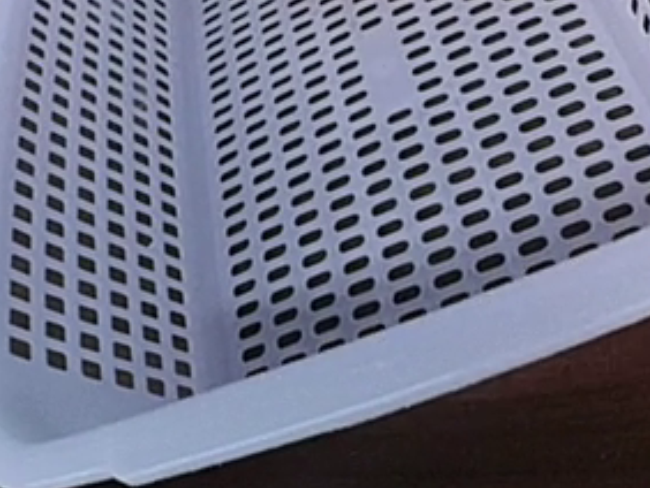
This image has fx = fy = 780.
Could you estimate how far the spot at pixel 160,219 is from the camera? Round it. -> 31 centimeters
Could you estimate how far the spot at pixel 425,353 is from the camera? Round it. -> 15 centimeters
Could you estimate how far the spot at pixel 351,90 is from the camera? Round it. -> 33 centimeters
